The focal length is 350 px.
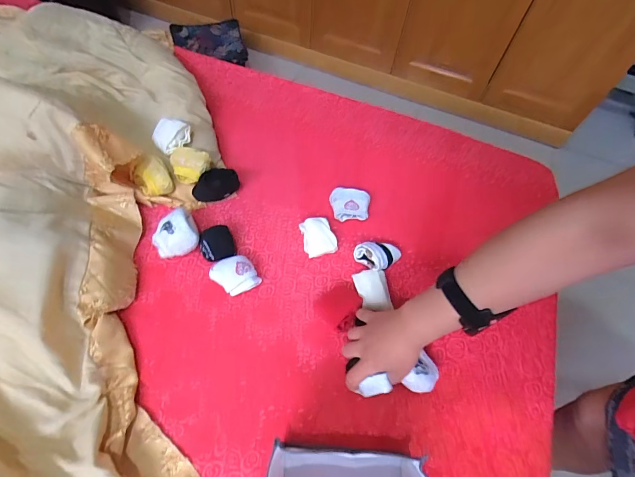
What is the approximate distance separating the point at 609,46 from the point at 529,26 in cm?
28.5

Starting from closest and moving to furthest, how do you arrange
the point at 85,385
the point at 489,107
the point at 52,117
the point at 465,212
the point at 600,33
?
the point at 85,385 → the point at 52,117 → the point at 465,212 → the point at 600,33 → the point at 489,107

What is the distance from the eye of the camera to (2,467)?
15.63 inches

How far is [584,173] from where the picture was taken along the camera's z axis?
6.263ft

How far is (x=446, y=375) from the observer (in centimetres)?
54.4

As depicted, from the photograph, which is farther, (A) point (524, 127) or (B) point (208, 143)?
(A) point (524, 127)

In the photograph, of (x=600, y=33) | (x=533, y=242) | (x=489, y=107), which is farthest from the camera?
(x=489, y=107)

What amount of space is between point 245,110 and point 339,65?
3.637 ft

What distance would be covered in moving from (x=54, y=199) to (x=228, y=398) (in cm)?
44.2

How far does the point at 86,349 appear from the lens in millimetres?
505

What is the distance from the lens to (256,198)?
71.6cm

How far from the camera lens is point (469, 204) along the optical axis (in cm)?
74.2

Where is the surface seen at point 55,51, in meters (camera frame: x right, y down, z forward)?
(-0.550, -0.393, 0.737)

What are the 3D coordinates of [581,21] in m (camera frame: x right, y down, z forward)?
(0.946, -0.775, 1.255)

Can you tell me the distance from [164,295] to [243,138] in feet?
1.312

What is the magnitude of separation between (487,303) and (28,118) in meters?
0.708

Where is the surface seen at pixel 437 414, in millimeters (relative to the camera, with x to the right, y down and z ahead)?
(176, 256, 511)

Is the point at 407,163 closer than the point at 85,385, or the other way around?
the point at 85,385

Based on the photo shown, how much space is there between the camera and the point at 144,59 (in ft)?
2.601

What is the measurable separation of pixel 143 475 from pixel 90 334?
0.210 metres

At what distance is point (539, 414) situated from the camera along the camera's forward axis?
1.697 feet

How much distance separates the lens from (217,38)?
1.511 m

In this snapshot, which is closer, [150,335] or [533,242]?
[533,242]
